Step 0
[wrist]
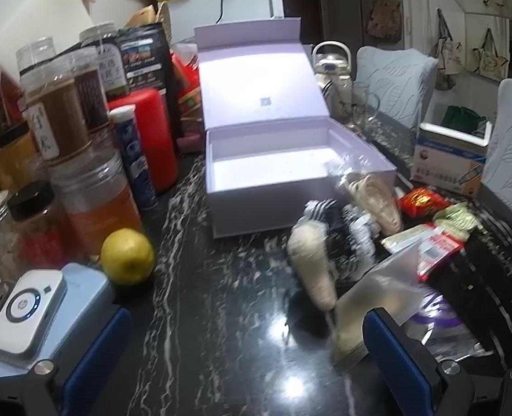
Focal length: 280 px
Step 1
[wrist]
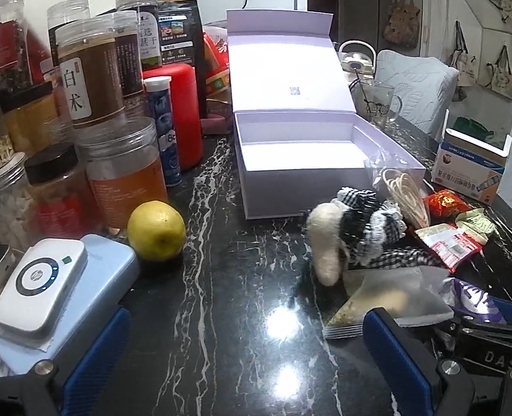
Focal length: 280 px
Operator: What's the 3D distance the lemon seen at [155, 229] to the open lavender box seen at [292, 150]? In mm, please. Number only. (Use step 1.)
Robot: 293
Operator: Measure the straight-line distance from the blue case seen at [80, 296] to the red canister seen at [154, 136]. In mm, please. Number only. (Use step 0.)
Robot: 244
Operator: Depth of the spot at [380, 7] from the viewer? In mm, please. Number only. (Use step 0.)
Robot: 1746
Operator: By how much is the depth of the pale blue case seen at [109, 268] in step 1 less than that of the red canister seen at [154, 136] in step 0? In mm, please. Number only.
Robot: 167
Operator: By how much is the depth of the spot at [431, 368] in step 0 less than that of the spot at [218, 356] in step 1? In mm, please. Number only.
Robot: 113
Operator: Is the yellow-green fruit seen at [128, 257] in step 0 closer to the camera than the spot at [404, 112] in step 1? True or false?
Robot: True
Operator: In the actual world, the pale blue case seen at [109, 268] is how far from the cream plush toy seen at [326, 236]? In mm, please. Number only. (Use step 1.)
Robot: 174
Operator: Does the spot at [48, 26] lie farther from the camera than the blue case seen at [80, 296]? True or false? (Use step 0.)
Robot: True
